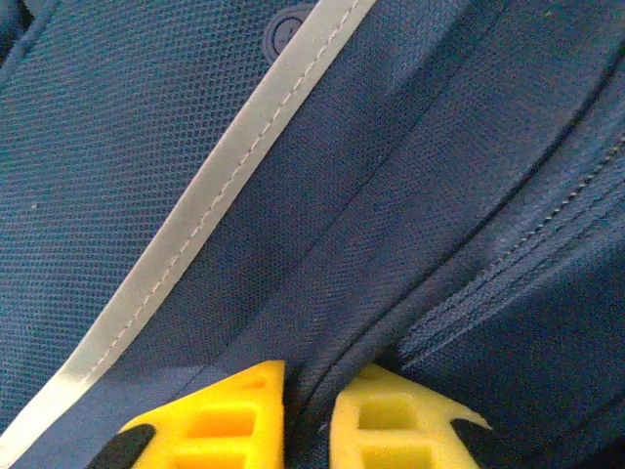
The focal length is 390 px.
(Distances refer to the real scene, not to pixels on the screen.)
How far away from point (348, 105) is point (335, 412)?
0.205 feet

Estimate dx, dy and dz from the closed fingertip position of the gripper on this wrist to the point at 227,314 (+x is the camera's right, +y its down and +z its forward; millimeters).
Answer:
(-21, -15, 2)

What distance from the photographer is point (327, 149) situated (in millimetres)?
87

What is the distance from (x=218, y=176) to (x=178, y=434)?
56 millimetres

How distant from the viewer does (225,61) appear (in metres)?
0.090

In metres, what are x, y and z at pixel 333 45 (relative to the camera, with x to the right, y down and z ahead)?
(0.006, -0.042, 0.084)

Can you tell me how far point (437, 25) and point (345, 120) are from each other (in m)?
0.026

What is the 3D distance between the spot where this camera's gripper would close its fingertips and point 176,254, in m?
0.046

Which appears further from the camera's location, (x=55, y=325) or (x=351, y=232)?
(x=55, y=325)

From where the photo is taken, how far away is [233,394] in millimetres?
73

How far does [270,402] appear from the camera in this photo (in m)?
0.069

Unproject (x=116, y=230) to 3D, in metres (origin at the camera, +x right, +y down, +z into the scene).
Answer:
(-0.050, -0.001, 0.100)

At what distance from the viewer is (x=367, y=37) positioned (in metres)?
0.082

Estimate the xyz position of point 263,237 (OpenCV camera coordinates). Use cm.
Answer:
(-1.1, 0.1, 9.2)

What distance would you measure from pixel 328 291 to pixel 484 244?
33mm

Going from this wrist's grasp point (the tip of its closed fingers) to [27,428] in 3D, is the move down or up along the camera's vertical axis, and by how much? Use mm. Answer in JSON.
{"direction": "down", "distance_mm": 21}

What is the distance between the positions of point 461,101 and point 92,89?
9.6cm

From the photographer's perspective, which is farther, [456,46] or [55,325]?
[55,325]

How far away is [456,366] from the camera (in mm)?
78

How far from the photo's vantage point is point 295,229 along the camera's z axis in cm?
9.0

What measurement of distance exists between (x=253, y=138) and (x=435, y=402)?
0.219ft

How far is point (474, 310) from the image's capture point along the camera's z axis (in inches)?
2.84

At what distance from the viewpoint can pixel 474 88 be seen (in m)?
0.077

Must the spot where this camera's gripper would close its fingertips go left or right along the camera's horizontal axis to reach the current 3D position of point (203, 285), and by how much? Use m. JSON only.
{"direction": "left", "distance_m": 0.027}
